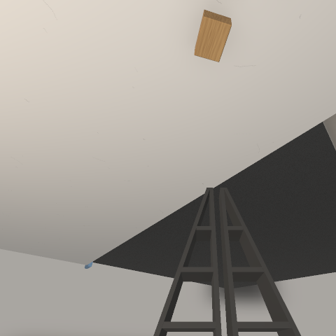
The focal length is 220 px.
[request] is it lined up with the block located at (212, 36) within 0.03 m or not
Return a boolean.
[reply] True
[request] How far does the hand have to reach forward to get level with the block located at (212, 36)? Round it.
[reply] 8 in.
